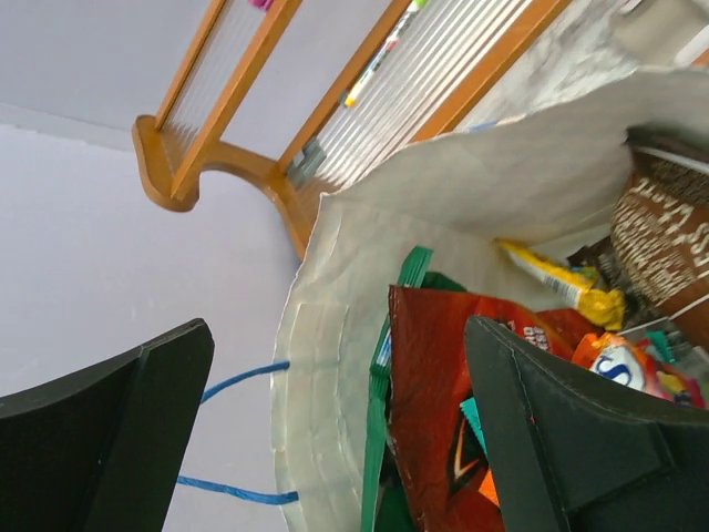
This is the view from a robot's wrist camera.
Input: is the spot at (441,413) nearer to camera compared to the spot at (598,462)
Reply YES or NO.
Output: NO
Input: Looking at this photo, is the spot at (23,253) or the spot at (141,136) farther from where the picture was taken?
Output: the spot at (23,253)
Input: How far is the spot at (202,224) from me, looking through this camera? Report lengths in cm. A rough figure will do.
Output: 60 cm
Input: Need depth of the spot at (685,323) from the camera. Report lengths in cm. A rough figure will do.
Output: 26 cm
